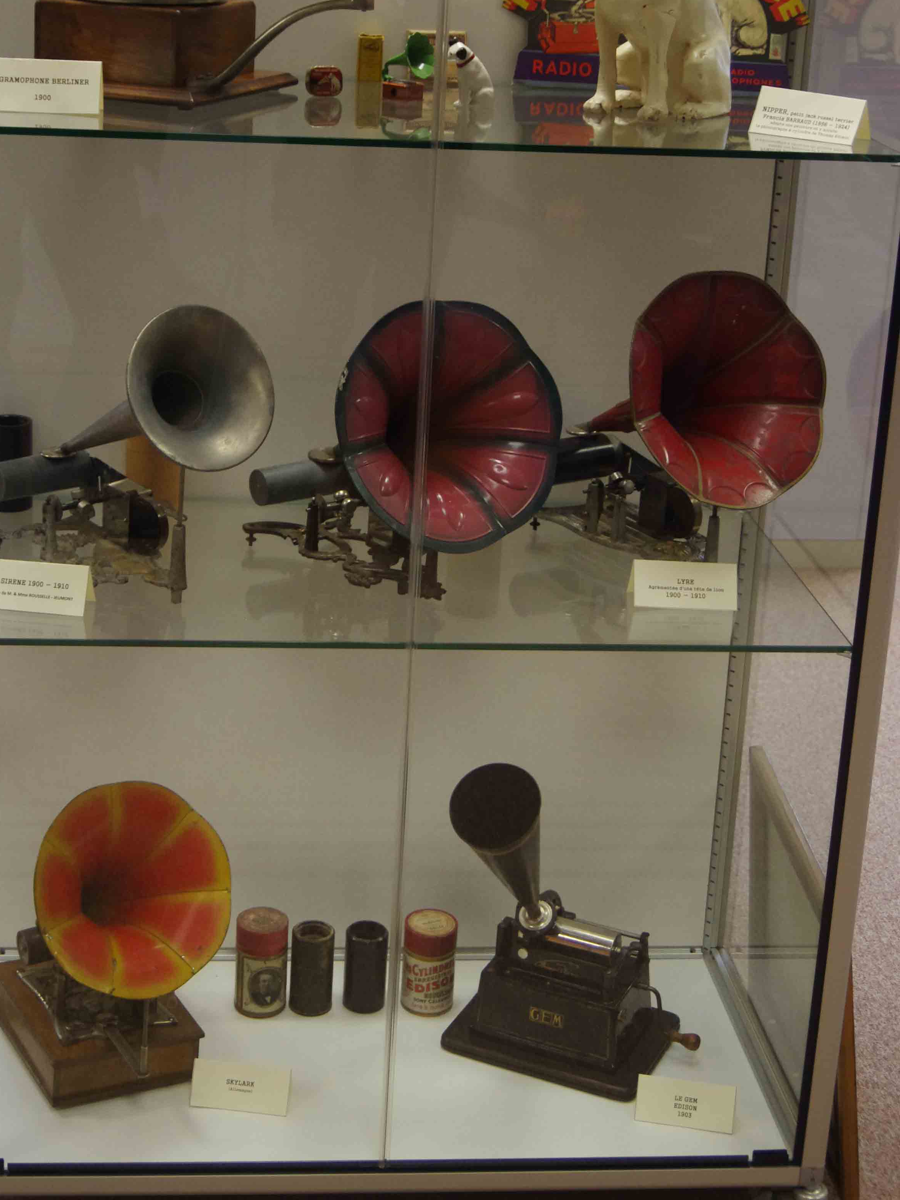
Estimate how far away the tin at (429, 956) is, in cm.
244.7
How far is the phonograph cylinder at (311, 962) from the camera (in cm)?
243.3
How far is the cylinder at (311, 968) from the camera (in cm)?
243.3
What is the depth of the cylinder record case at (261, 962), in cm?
242.7
